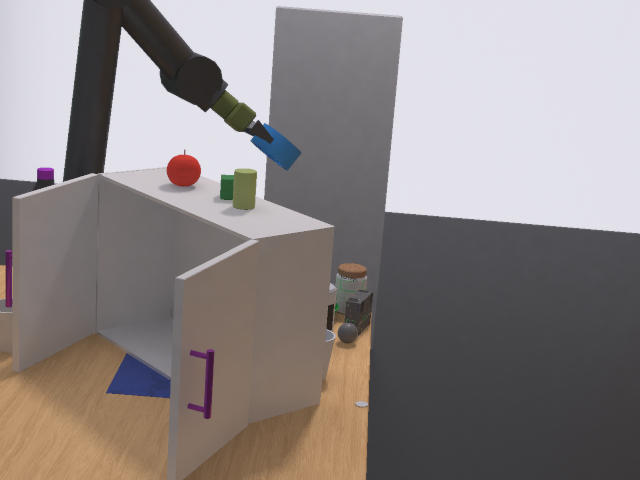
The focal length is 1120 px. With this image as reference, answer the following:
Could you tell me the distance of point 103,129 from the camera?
7.182 ft

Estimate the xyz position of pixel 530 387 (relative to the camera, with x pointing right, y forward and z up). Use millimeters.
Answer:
(794, 4236, -557)

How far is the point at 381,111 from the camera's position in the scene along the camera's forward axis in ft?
13.861

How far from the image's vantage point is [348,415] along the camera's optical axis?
6.107ft

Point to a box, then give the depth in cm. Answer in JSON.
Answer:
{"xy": [359, 310], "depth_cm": 220.4}

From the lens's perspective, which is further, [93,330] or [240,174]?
[93,330]

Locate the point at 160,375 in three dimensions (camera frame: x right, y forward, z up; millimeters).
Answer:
(-279, 1962, -237)

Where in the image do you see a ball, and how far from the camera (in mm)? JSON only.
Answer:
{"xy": [347, 333], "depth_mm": 2156}

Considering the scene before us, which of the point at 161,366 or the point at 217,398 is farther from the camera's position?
the point at 161,366

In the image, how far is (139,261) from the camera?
2148 mm

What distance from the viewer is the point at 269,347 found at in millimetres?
1789

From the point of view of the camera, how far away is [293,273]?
1781mm

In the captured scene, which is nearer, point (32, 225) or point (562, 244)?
point (32, 225)

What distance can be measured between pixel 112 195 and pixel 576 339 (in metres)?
3.127

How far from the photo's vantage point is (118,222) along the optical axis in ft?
6.871

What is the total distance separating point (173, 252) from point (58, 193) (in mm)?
320

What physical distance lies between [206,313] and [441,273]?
404.5 cm

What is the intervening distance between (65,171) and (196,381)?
77.6 centimetres

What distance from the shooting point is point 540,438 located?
381.2 cm
